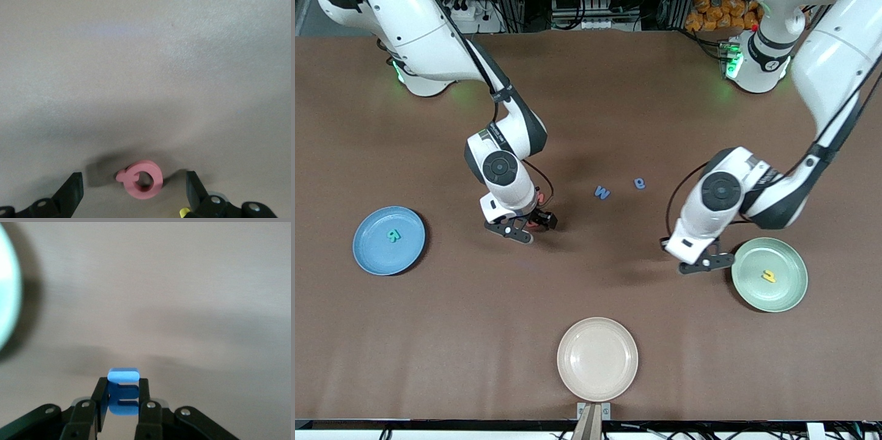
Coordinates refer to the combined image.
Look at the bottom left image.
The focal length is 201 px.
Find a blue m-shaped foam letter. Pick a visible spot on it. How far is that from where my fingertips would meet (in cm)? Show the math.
Where the fingertips would meet: pixel (123, 395), depth ~ 16.4 cm
Blue m-shaped foam letter: pixel (122, 375), depth ~ 14.9 cm
Forward = object depth - fingertip depth = 14.9 - 16.4 = -1.5 cm
Right of the fingertips ~ 0.0 cm
Down from the fingertips ~ -2.1 cm
Total distance = sqrt(forward**2 + right**2 + down**2) = sqrt((-1.5)**2 + 0.0**2 + (-2.1)**2) = 2.6 cm
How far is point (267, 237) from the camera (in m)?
0.21
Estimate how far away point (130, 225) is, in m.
0.21
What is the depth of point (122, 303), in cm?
22.1
